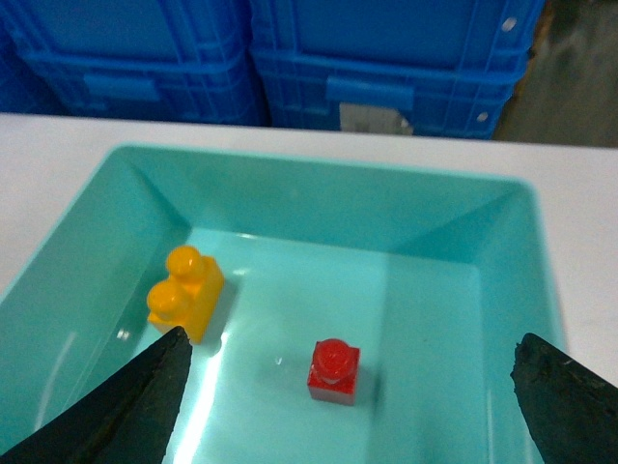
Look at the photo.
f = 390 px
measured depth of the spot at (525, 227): 25 centimeters
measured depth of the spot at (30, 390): 26 centimeters
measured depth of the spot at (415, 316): 31 centimeters
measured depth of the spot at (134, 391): 7 centimeters
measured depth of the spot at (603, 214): 36 centimeters
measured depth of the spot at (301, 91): 50 centimeters
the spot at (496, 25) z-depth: 38 centimeters
